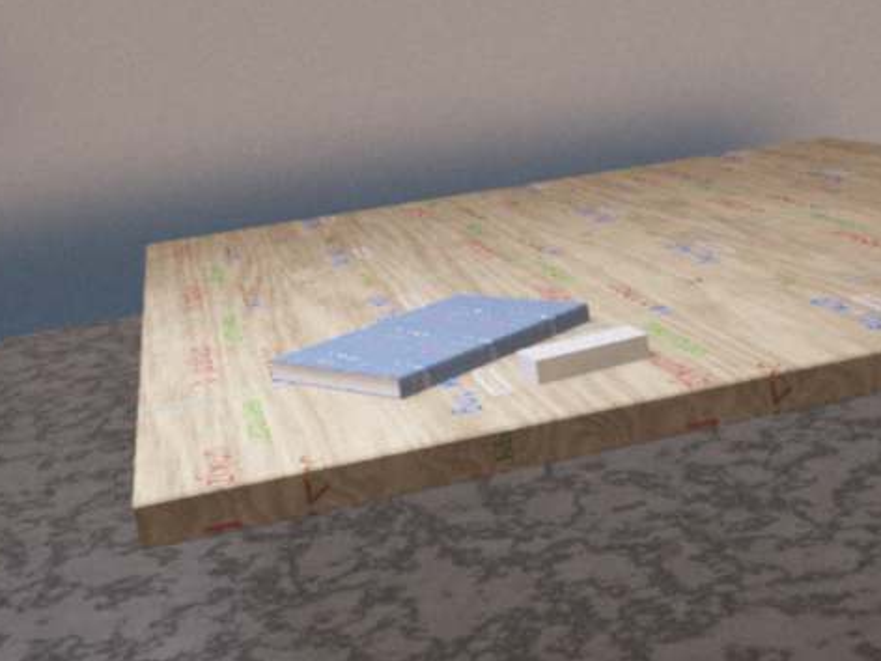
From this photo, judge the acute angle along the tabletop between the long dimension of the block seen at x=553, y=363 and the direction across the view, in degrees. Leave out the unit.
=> 20
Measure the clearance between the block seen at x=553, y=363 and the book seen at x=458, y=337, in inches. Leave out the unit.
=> 1.8
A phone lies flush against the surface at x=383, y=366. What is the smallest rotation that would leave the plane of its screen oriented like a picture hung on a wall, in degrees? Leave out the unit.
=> 88
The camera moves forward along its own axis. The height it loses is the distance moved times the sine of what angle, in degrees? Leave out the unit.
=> 14
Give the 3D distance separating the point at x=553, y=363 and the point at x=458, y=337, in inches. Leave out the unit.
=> 4.7
